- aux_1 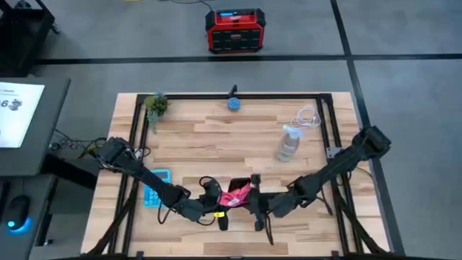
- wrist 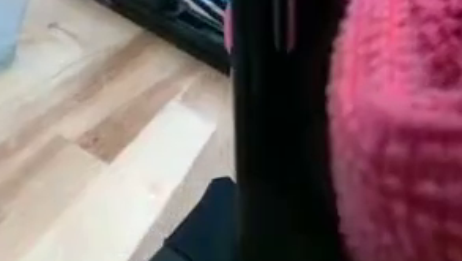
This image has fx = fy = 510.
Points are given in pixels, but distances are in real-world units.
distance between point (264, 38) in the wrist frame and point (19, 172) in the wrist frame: 284 mm
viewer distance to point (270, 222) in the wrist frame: 68 mm
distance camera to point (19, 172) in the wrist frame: 313 mm
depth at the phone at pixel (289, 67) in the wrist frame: 67 mm
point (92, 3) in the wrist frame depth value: 550 mm
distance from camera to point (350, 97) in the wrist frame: 65 mm
